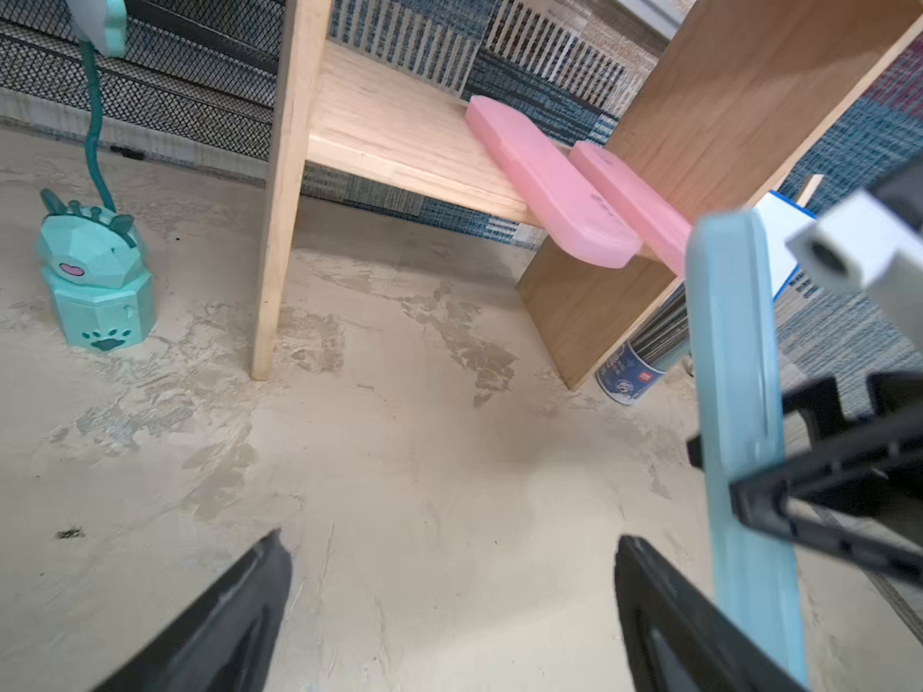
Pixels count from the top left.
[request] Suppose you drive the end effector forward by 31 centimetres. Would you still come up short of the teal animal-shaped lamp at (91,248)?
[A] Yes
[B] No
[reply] B
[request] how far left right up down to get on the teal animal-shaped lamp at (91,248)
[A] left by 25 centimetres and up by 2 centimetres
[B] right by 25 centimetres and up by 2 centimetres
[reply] A
